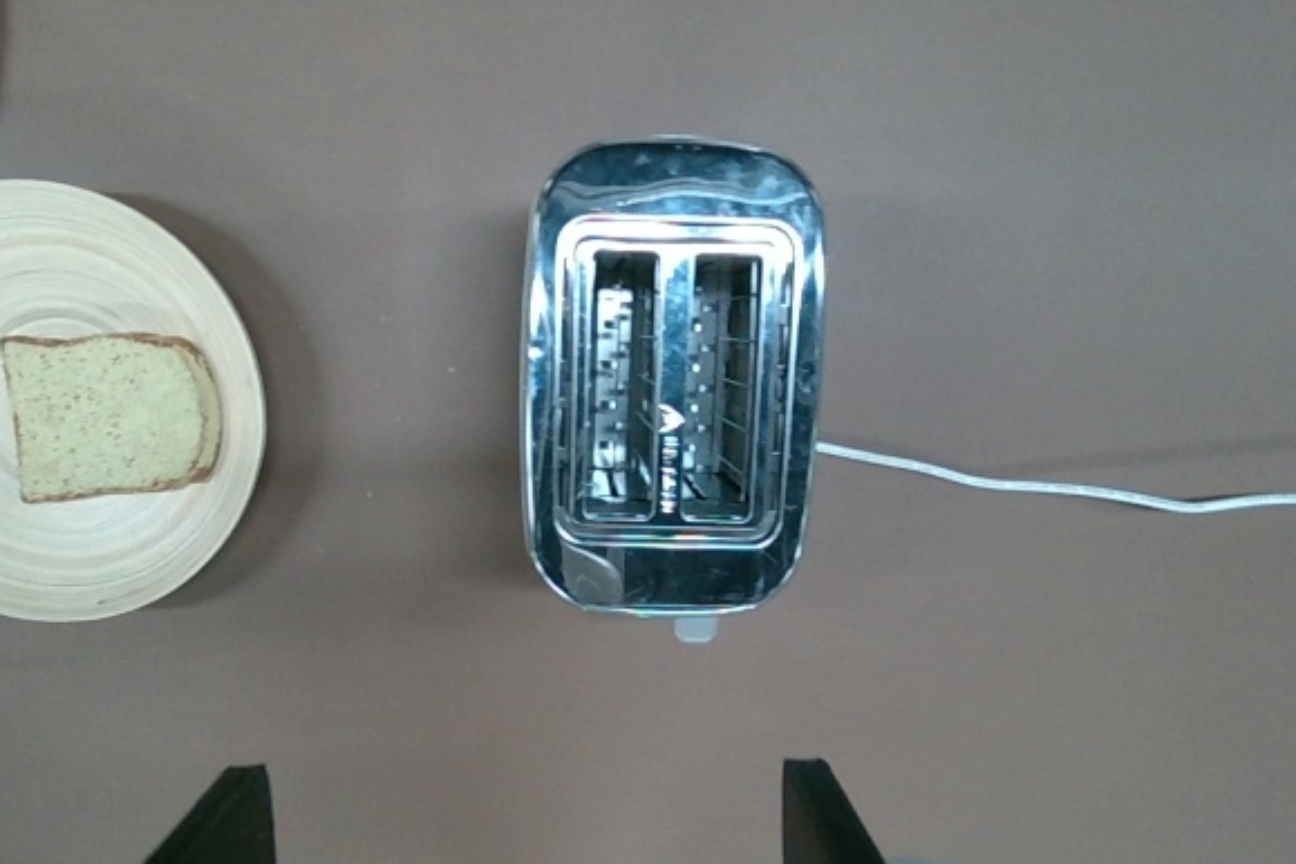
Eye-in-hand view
**Question:** To slide the plate at 66,560 toward the centre of the photo, which side of it should I push, left or right?
**Answer:** left

**Question:** Is the toast closest to the right or left edge of the photo?
**Answer:** left

**Question:** If the camera turned toward the toast and badly overshot, from which edge of the view would the toast leave, right or left?
**Answer:** right

